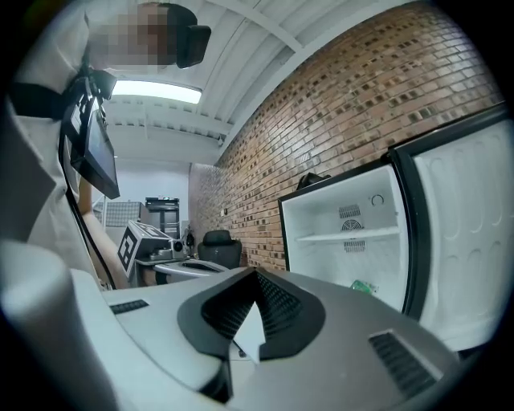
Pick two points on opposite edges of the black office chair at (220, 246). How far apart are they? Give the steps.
True size ≈ 45.3 cm
Opposite edges: (202, 241), (241, 253)
Apparent size = √((241 − 202)² + (253 − 241)²) = 41 px
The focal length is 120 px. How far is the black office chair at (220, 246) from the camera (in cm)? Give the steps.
Depth = focal length × true size / apparent size = 120 × 45.3 / 41 = 132.6 cm
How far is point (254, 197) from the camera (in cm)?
123.7
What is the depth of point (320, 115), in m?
0.634
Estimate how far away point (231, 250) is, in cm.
127.5
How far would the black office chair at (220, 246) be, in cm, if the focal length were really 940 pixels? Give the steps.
Depth = focal length × true size / apparent size = 940 × 45.3 / 41 = 1038.6 cm
